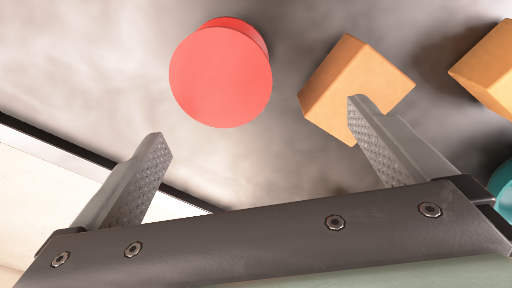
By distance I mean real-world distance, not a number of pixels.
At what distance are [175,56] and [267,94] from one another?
0.061 m

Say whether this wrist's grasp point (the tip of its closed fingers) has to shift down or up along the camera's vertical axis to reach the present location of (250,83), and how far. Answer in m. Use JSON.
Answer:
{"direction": "up", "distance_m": 0.029}

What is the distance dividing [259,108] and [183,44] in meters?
0.061

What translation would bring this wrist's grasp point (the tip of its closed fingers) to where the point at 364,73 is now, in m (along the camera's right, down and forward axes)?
(0.074, -0.038, 0.016)

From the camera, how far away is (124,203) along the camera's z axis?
0.109 meters

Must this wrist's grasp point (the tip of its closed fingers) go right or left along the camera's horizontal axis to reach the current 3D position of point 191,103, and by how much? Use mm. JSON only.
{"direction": "left", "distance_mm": 42}

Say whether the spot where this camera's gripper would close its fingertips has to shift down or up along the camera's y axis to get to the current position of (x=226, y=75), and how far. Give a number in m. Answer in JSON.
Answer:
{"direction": "up", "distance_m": 0.034}

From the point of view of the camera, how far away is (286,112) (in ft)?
0.765

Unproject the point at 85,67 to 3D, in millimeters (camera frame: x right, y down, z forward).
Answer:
(-144, -64, 211)

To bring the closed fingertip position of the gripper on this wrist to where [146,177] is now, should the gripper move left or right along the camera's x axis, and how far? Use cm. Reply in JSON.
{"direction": "left", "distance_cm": 5.5}

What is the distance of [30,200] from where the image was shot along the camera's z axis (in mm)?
1383

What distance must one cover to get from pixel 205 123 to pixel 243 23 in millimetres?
80

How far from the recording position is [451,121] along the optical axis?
0.238 meters

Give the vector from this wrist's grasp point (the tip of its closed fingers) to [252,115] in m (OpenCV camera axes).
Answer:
(-0.001, -0.010, 0.020)

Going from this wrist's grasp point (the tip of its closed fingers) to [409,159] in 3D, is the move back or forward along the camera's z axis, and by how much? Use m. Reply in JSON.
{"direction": "back", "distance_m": 0.064}

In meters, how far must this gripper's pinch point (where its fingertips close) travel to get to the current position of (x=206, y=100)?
0.040

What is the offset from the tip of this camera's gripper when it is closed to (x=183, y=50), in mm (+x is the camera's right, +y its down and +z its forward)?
(-42, -47, -3)

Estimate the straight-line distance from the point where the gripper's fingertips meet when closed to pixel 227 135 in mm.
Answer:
98

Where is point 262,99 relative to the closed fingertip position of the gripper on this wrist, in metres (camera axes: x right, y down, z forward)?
(0.006, -0.020, 0.014)

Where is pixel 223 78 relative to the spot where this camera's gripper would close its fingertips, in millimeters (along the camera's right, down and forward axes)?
(-19, -32, 6)
